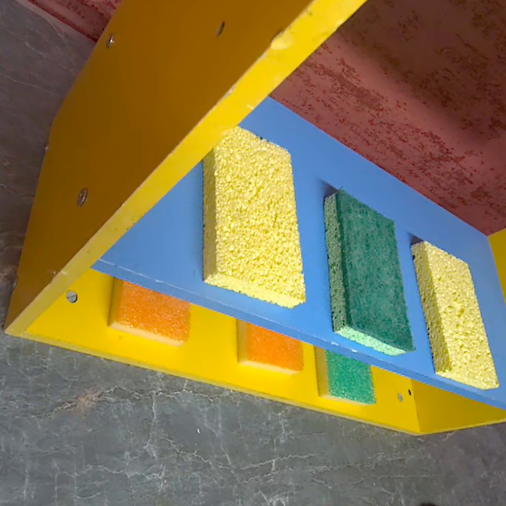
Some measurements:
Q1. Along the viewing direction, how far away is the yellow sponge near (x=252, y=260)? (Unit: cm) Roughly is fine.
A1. 32

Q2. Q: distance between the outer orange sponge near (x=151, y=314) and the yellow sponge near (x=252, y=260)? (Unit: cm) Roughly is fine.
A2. 13

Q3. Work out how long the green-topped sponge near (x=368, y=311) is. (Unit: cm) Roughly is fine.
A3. 12

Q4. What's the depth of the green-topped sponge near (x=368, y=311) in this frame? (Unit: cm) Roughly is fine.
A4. 37

